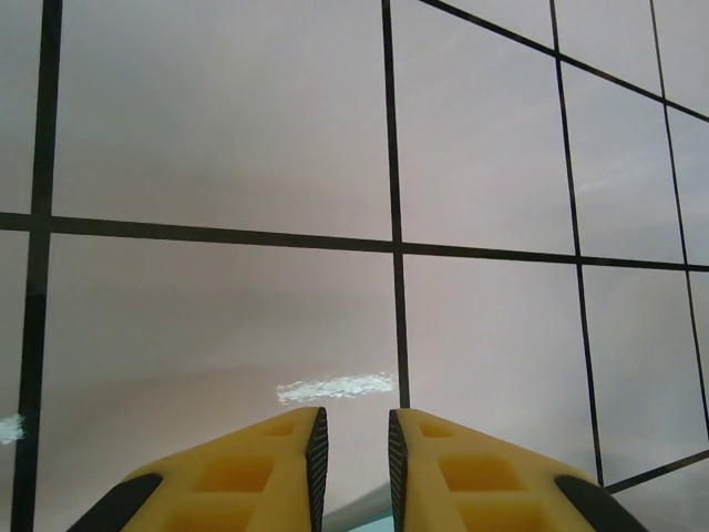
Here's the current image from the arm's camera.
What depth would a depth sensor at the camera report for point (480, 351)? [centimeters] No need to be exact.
16

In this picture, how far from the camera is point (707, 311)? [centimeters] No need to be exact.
25

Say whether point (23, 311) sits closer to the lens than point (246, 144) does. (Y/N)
Y

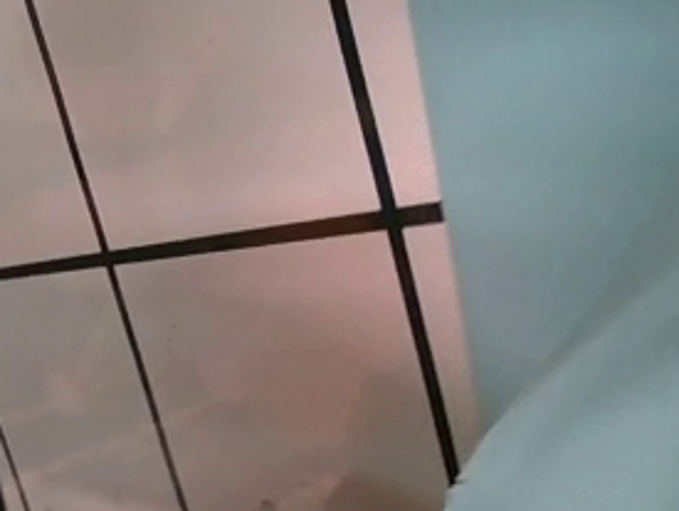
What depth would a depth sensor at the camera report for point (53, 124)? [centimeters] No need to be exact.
25

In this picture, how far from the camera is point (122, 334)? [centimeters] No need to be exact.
26

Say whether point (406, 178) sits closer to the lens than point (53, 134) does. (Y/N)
Y

